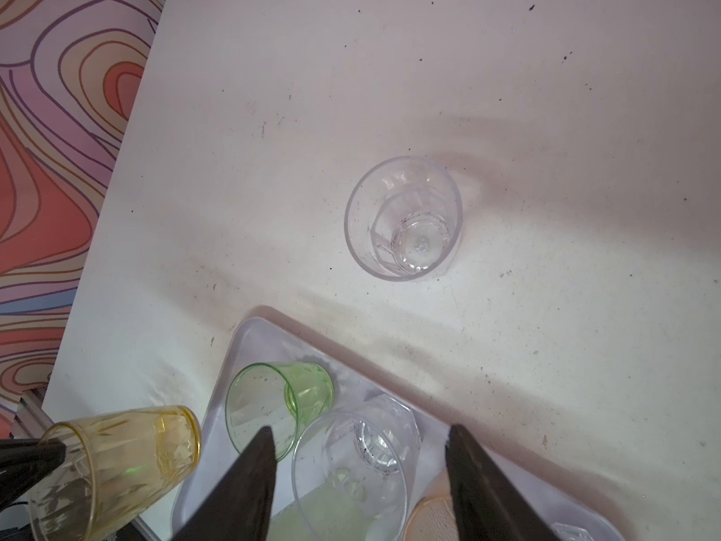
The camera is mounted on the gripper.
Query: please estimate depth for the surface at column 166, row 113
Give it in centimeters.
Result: Around 47.8 cm.
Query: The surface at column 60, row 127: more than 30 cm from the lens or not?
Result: yes
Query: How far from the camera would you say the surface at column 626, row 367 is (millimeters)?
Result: The camera is 226 mm from the surface at column 626, row 367.
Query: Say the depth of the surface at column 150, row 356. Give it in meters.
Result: Maybe 0.410 m.
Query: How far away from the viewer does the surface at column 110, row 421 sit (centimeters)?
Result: About 25.6 cm.
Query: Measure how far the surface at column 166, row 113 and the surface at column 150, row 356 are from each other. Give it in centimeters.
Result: I get 34.8 cm.
